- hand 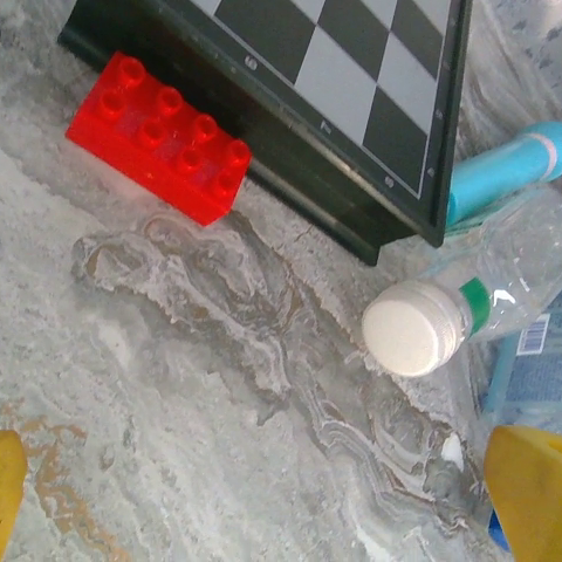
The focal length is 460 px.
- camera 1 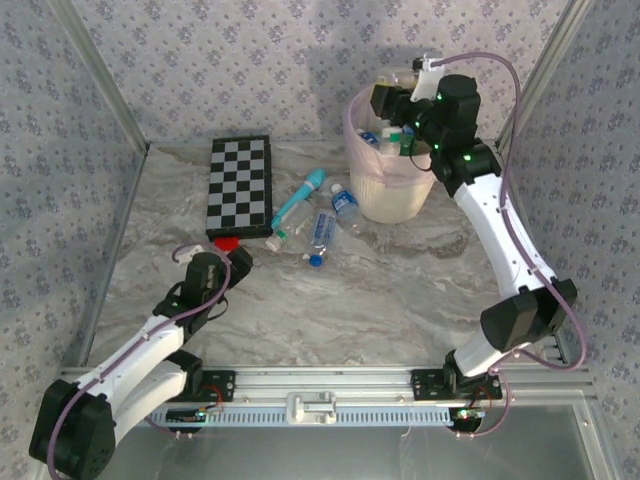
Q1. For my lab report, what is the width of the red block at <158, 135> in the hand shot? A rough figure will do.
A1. About 36mm

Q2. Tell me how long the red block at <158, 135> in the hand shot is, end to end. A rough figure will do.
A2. About 61mm

